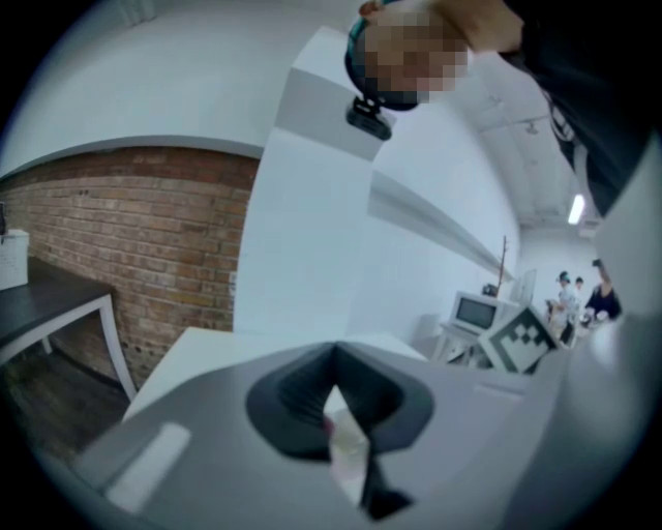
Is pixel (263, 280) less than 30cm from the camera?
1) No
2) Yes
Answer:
1) No
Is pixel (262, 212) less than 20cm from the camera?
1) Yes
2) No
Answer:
2) No
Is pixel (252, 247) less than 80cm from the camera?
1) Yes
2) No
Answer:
1) Yes
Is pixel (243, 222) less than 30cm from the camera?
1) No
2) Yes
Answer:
1) No
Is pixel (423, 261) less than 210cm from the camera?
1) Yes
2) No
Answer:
1) Yes
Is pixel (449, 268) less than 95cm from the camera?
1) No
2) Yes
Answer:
1) No
